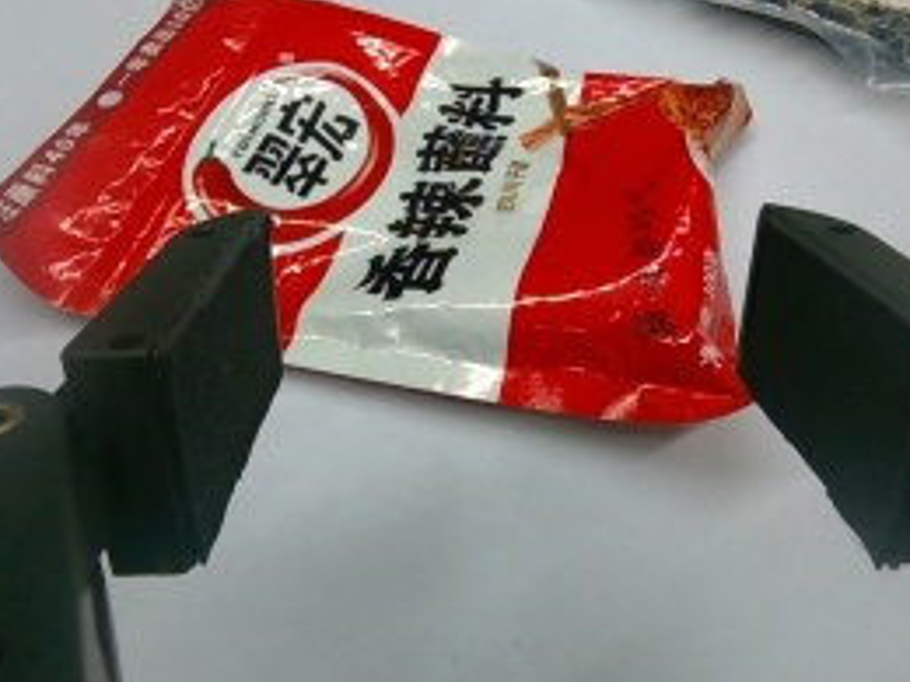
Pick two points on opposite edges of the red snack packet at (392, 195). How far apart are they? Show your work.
Actual size ≈ 20.7 cm
Opposite edges: (68, 121), (723, 272)
Size in pixels = √((723 - 68)² + (272 - 121)²) = 672 px
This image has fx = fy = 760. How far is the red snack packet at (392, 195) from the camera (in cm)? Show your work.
Depth = focal length · actual size / size in pixels = 760 · 20.7 / 672 = 23.4 cm
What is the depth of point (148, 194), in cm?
23.0
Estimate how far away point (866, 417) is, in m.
0.084
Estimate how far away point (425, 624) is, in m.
0.161
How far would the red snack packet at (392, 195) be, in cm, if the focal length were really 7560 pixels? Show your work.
Depth = focal length · actual size / size in pixels = 7560 · 20.7 / 672 = 232.9 cm
